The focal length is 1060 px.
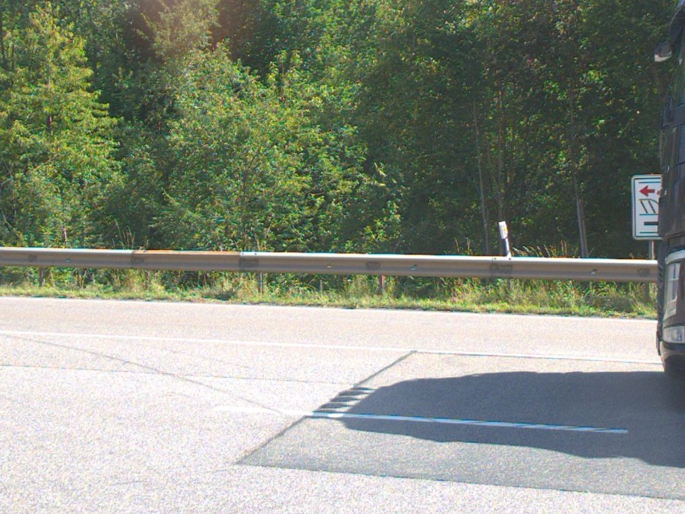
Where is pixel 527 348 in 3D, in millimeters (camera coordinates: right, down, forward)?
(1985, 932, 11324)

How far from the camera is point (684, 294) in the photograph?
7.92 m

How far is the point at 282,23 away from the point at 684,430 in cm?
2790

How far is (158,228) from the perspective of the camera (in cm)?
2544

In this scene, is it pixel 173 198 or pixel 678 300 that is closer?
pixel 678 300

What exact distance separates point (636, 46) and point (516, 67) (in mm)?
2372

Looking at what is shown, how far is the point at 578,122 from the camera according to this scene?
19.9 metres

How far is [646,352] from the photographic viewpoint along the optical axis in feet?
36.4

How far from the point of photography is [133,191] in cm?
2537

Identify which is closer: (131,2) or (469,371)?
(469,371)

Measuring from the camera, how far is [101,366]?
10.1m

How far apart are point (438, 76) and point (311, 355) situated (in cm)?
1050

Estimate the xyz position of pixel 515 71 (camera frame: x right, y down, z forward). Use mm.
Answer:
(3255, -3320, 19717)

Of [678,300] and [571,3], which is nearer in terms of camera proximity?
[678,300]

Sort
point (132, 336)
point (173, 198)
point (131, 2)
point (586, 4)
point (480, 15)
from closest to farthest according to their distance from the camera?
point (132, 336) < point (586, 4) < point (480, 15) < point (173, 198) < point (131, 2)

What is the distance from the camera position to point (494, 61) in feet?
64.5

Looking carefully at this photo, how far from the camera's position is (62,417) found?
25.3 ft

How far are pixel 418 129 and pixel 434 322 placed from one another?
23.7ft

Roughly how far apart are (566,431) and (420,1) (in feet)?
45.8

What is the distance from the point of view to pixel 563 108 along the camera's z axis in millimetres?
20146

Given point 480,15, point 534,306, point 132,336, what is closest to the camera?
point 132,336

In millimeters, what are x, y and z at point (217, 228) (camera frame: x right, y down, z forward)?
(-3126, -672, 26443)

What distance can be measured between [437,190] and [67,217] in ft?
26.4
